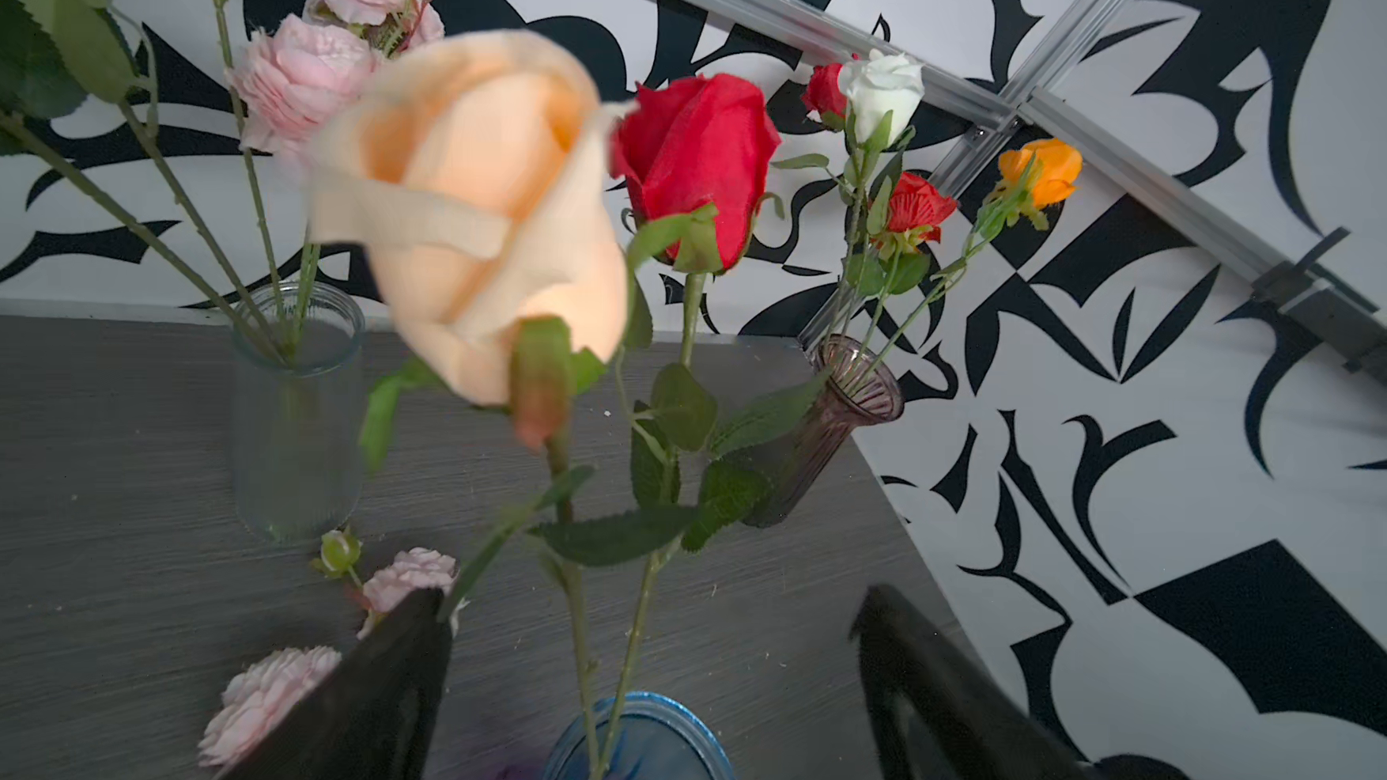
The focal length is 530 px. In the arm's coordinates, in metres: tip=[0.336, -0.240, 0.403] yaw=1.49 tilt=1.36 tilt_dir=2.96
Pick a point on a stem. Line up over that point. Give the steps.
Stem: at (71, 174)
Where the gripper would land: below the image
Error right in the image: about -0.207 m
Error up in the image: about 0.157 m
Image right, in the arm's axes = (cos(yaw), sin(yaw)) = (cos(1.49), sin(1.49)) = (0.081, 0.997)
Image up, in the arm's axes = (-sin(yaw), cos(yaw)) = (-0.997, 0.081)
Move = error right * image right + error up * image up = -0.207 * (0.081, 0.997) + 0.157 * (-0.997, 0.081) = (-0.173, -0.194) m
Goal = tip + move = (0.336, -0.240) + (-0.173, -0.194) = (0.163, -0.434) m
Length of the move = sqrt((-0.173)^2 + (-0.194)^2) = 0.260 m
Lined up to begin with (within 0.02 m)? 0.260 >= 0.02, so no
